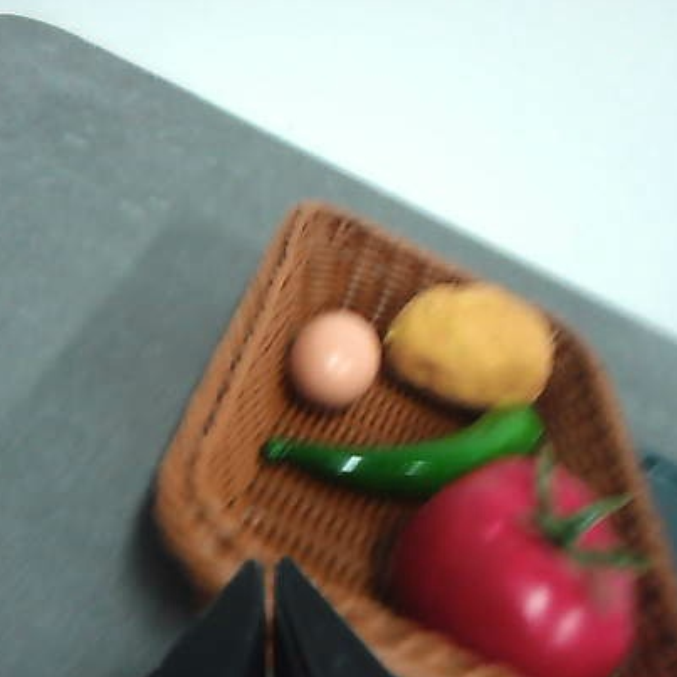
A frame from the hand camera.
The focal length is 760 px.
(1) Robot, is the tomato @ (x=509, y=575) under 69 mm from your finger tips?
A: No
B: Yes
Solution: A
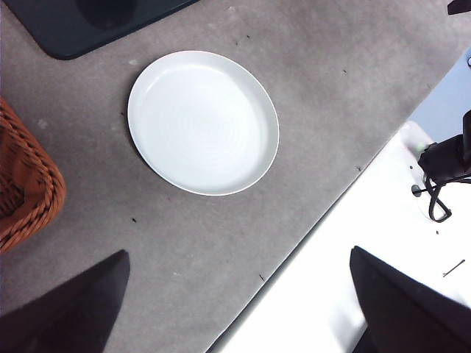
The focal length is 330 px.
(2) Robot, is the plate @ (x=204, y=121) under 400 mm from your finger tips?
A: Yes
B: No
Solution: A
